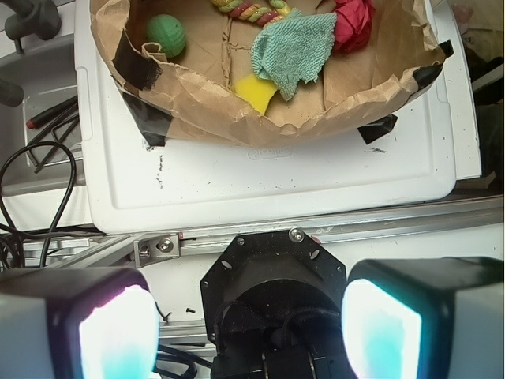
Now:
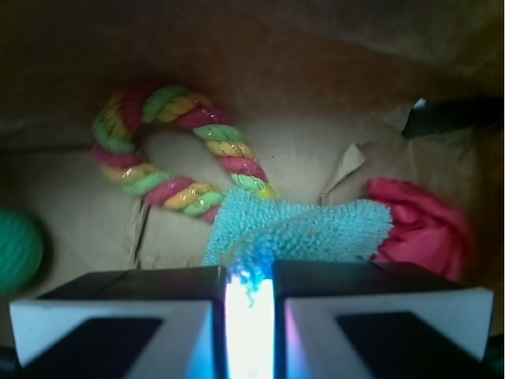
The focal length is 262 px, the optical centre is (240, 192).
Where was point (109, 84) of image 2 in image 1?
out of view
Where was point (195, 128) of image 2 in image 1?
out of view
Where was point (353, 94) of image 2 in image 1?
out of view
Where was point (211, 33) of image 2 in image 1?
out of view
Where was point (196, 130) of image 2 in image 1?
out of view
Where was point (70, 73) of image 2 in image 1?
out of view
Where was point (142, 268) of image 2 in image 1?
[231, 48]
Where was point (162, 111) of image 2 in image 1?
out of view
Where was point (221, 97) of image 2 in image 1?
out of view
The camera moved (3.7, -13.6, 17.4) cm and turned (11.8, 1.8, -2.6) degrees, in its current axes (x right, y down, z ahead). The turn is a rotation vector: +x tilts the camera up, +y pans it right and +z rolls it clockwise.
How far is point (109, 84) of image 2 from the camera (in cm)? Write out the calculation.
Same point in image 1: out of view, so can't triangulate
Estimated depth ≈ 11.4 cm
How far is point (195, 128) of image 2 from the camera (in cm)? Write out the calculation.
Same point in image 1: out of view, so can't triangulate
Estimated depth ≈ 12.3 cm
